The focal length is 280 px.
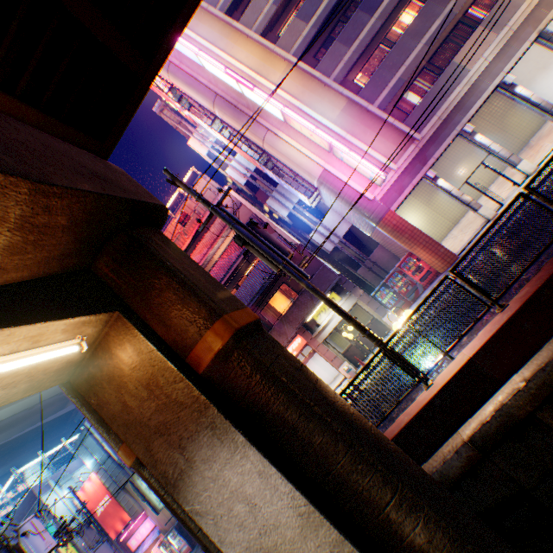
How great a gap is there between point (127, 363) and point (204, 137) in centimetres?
2383

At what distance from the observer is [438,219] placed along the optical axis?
21.9 m

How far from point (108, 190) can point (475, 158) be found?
25923 mm

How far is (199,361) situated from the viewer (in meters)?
4.36

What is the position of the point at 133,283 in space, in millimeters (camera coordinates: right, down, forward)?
(-2408, 124, 4656)

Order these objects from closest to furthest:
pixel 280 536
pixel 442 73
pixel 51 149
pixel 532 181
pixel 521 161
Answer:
pixel 280 536
pixel 51 149
pixel 532 181
pixel 521 161
pixel 442 73

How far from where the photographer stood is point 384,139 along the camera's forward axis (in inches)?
625

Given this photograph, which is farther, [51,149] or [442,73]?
[442,73]

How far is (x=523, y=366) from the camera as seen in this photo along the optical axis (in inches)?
214

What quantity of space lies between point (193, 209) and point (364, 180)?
16.1 meters

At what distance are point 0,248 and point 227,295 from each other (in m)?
3.19

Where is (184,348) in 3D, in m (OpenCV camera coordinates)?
(-1.47, 1.15, 4.42)

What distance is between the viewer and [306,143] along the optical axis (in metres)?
17.0

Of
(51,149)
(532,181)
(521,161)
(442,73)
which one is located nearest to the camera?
(51,149)

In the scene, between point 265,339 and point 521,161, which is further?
point 521,161

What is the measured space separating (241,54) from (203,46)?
2.81 m

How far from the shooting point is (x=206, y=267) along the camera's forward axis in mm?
23609

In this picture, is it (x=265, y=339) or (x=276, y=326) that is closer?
(x=265, y=339)

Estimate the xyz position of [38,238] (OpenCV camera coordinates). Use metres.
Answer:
(-2.89, -0.47, 3.36)

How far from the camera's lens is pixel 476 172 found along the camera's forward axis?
2125 centimetres

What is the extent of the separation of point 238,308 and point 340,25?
2166 centimetres

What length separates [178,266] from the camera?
497 centimetres

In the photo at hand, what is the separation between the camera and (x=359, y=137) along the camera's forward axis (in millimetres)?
16219
